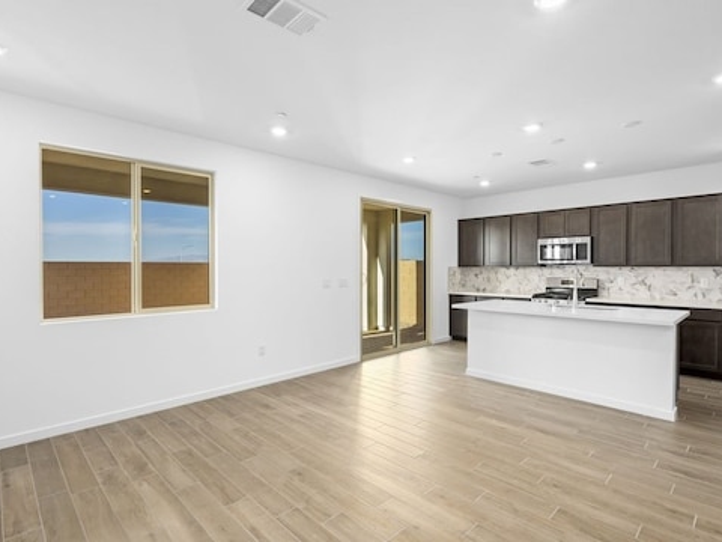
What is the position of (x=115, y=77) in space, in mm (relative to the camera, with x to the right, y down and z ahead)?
(-1764, -1384, 2893)

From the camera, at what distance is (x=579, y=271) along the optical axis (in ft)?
22.0

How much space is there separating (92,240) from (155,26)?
7.02 feet

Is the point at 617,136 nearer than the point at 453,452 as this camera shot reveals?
No

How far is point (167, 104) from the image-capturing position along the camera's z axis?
3380mm

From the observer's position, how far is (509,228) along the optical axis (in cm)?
729

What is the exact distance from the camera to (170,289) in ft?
13.5

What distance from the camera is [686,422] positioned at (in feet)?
12.1

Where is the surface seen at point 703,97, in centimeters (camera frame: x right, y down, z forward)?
(269, -137, 331)

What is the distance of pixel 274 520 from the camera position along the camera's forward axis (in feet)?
7.34

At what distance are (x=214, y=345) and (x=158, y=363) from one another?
57 cm

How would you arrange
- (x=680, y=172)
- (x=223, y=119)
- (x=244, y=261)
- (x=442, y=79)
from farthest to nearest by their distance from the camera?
(x=680, y=172), (x=244, y=261), (x=223, y=119), (x=442, y=79)

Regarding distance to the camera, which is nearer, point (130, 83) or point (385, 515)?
point (385, 515)

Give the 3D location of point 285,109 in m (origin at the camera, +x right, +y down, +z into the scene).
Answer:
(-0.65, -1.38, 3.49)

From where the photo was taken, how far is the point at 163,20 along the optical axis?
225 centimetres

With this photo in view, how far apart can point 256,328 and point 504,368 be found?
9.70 ft

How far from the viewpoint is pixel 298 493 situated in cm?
250

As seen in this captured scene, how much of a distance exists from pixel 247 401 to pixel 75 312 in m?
1.77

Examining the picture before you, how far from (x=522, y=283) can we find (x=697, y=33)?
208 inches

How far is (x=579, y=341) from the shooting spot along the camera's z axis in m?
4.33

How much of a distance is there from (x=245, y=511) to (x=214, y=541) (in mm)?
270

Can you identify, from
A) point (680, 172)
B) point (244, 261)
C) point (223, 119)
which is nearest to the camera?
point (223, 119)
